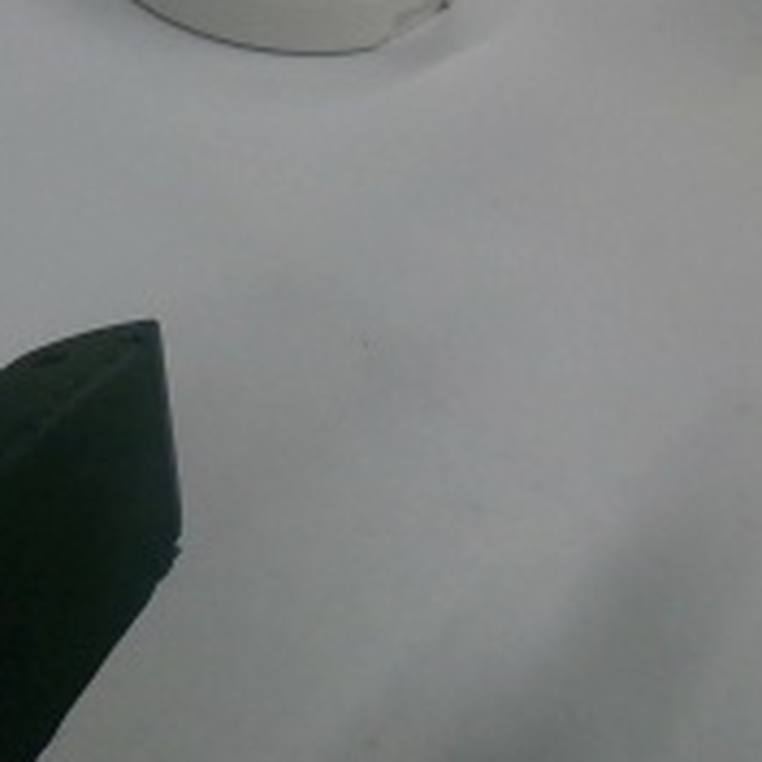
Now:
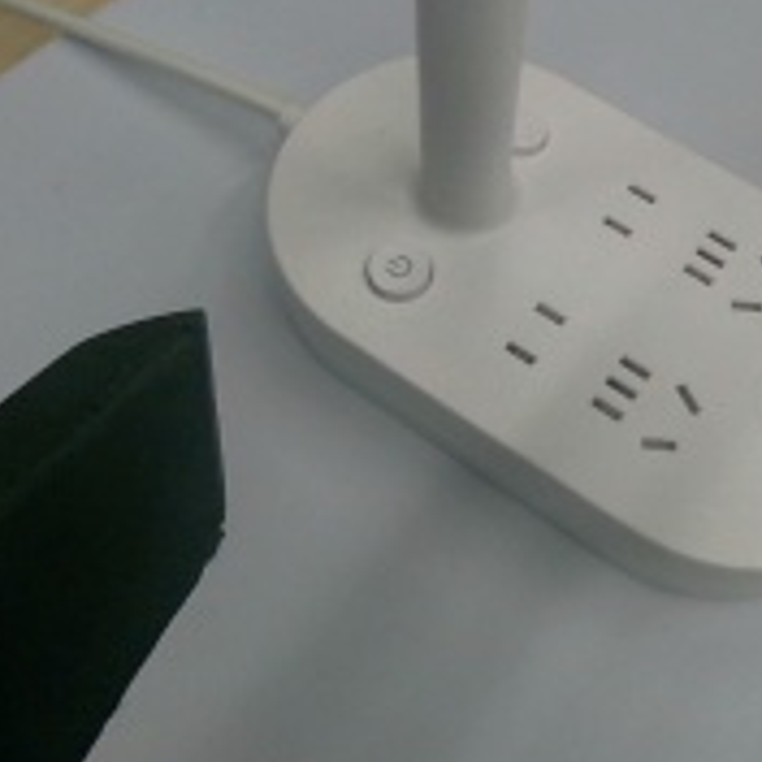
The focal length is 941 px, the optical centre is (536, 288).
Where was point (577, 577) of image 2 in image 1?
[108, 12]
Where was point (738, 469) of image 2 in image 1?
out of view
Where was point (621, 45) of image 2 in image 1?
out of view
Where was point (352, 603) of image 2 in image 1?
out of view
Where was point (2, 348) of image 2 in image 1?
out of view
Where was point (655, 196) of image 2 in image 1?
out of view
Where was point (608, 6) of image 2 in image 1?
out of view
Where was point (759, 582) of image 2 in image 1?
out of view
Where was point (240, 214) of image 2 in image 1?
out of view
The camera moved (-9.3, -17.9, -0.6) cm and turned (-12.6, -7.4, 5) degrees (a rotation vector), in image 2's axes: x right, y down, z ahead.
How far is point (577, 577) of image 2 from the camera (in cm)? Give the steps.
Match in image 1: (108, 12)
Lens distortion: small
Without the rotation = (108, 12) rotated by (12.6, 7.4, -5) degrees = (185, -174)
Parallax in y = -174 - 577 = -751 px
Pixels from centre = -174 - 288 = -462 px
Depth = (focal length · move down - pixels from centre · move ahead) / parallax = (941 · (-17.9) - (-462) · (-0.6)) / (-751) = (-16843.9 - 277.2) / (-751) = -17121.1 / (-751) = 22.8 cm
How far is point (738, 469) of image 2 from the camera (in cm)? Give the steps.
Match in image 1: out of view, so can't triangulate
Estimated depth ≈ 21.1 cm
